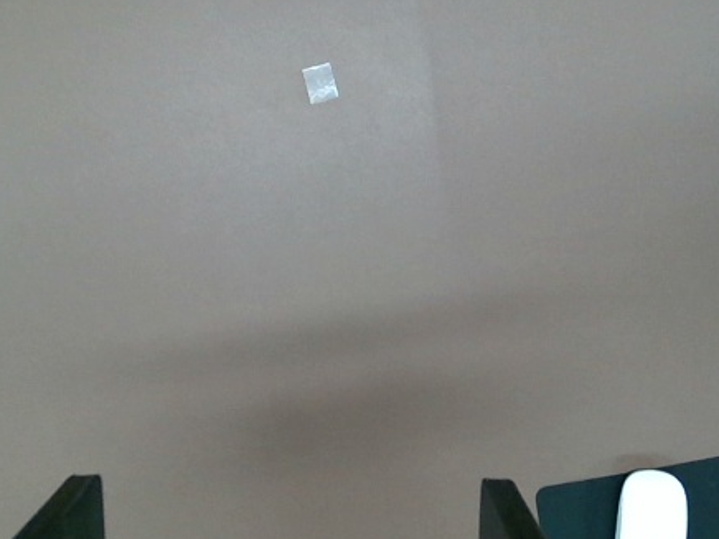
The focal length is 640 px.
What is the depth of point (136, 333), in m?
0.553
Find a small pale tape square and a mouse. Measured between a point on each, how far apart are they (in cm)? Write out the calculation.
Small pale tape square: pixel (319, 78), depth ≈ 53.0 cm
Mouse: pixel (652, 506), depth ≈ 55.1 cm
Offset across the image ≈ 46.6 cm
Depth offset = 55.1 - 53.0 = 2.1 cm
Straight-line distance = sqrt(offset across the image^2 + depth offset^2) = sqrt(46.6^2 + 2.1^2) = 46.6 cm
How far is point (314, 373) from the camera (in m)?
0.556
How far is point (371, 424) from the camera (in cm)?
56.1
